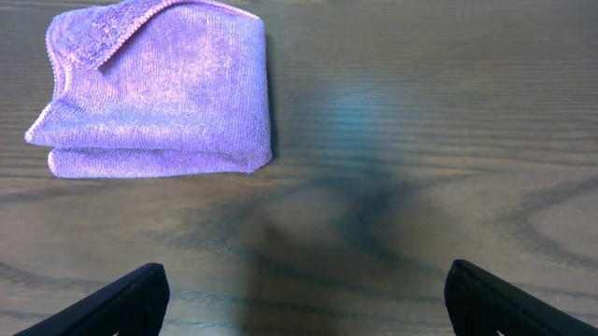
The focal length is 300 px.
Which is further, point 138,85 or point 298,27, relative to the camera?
point 298,27

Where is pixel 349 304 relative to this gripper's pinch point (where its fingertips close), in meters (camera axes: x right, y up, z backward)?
(0.030, -0.047, -0.085)

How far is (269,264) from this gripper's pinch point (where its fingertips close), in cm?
10.1

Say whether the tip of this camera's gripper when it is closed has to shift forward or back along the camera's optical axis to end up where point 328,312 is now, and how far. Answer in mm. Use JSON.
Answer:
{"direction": "forward", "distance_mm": 84}

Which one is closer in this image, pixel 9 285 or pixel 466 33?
pixel 9 285

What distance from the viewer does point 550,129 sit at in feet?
0.742

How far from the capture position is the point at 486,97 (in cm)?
23.9

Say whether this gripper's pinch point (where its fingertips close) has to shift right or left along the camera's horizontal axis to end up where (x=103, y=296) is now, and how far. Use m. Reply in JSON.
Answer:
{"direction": "left", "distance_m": 0.046}

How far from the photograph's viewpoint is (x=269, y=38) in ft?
0.878

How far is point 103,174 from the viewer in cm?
20.7

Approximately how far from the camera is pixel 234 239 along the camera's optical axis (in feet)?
0.647

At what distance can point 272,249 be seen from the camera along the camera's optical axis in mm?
194

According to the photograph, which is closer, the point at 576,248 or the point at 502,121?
the point at 576,248

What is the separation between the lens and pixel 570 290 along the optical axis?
181 mm

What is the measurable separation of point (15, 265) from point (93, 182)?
2.62 inches

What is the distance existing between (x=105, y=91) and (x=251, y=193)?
12.5 cm

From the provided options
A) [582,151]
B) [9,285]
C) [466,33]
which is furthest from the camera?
[466,33]

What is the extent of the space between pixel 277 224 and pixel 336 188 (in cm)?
4.7

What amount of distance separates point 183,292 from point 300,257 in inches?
2.93

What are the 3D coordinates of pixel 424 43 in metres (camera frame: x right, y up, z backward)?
(0.107, 0.109, -0.263)

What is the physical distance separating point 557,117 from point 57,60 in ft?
1.211

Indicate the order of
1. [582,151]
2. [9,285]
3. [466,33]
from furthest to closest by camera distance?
[466,33]
[582,151]
[9,285]

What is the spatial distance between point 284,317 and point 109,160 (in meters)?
0.154

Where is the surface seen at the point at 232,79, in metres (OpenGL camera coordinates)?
(-0.047, 0.061, -0.206)

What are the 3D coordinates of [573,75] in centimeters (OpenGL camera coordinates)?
(22.2, 7.7, -24.6)

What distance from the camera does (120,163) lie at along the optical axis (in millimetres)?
206

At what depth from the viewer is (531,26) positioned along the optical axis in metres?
0.269
